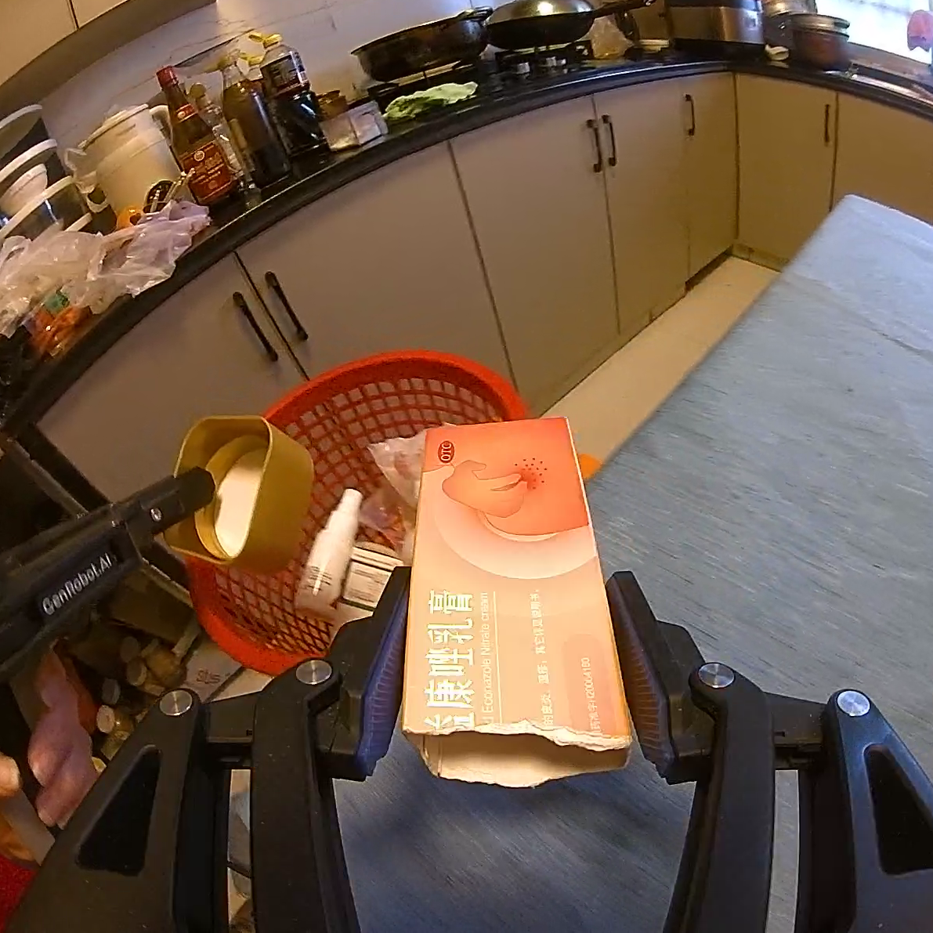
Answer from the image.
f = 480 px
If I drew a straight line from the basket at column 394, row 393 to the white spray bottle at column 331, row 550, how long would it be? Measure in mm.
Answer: around 114 millimetres
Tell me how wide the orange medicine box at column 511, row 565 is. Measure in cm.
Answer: around 4.5 centimetres
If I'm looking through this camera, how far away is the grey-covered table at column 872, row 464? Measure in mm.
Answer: around 181 millimetres
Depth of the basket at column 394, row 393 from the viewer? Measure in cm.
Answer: around 30.9 centimetres
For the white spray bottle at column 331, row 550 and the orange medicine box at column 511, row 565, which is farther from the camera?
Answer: the white spray bottle
